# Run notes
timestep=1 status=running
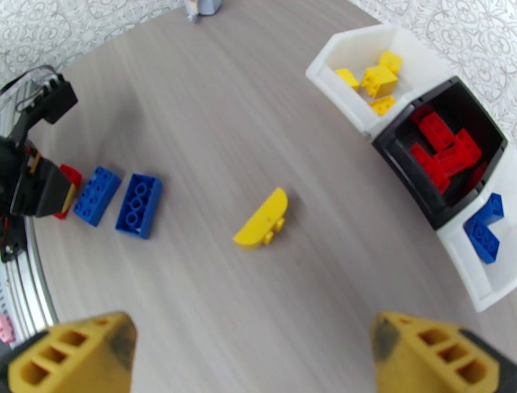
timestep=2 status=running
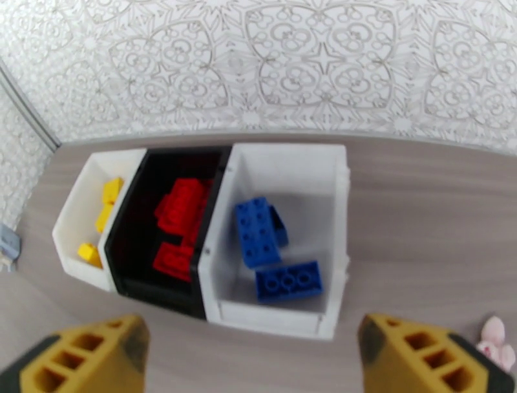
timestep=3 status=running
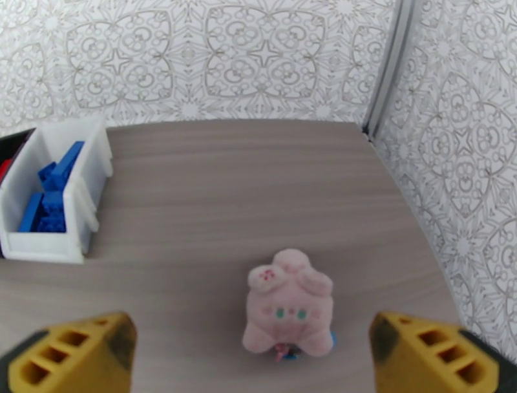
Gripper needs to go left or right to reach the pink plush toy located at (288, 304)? Right.
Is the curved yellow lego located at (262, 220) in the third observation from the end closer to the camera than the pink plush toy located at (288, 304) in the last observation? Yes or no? No.
